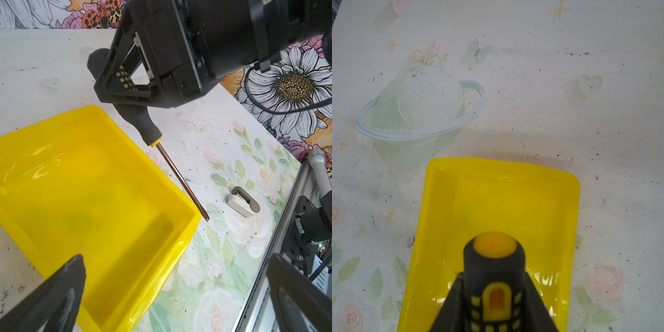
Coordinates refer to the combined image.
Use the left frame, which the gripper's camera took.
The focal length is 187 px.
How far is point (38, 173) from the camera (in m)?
0.282
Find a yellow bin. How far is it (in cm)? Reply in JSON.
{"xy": [79, 201], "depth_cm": 28.5}
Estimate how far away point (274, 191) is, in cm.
48.8
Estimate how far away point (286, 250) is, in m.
0.395
